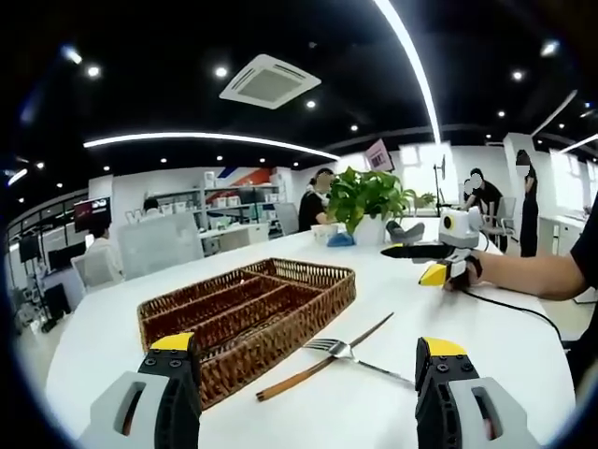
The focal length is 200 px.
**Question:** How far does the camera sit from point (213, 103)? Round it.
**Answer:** 2.1 meters

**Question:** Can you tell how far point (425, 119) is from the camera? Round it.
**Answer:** 2.6 meters

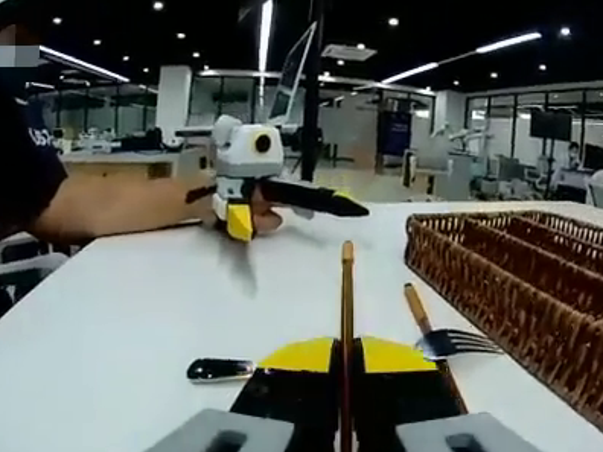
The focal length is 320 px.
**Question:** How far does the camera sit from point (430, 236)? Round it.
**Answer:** 0.3 meters

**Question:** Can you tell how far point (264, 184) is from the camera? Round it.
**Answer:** 0.4 meters

